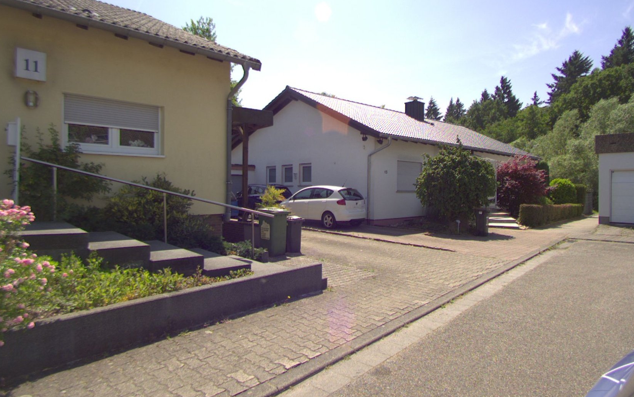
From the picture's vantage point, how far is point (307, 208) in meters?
15.0

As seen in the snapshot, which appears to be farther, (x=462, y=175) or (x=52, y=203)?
(x=462, y=175)

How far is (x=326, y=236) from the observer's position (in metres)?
12.3

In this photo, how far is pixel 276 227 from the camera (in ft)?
28.4

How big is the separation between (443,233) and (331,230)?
3.85 metres

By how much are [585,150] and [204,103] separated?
52420 mm

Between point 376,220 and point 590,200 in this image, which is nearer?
point 376,220

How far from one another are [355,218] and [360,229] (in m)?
0.50

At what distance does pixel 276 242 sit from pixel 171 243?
2.72 m

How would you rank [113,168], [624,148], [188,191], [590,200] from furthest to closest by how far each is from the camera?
[590,200], [624,148], [188,191], [113,168]

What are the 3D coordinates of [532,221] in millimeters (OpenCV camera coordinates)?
(9025, 935, 16163)

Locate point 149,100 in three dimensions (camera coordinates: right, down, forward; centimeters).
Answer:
(-324, -181, 722)

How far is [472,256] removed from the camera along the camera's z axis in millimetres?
8821

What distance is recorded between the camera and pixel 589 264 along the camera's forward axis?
8.07 meters

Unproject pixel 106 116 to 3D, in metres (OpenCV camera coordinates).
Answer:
(-3.86, -1.45, 6.86)

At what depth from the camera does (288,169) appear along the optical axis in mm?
20002

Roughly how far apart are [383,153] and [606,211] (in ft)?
31.0

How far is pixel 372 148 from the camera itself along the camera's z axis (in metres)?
15.6

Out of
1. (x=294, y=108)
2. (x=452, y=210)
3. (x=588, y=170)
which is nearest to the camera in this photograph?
(x=452, y=210)

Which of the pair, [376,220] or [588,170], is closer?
[376,220]

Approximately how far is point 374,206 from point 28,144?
39.2ft

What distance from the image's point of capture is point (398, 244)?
1069 cm

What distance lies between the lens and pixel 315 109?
717 inches
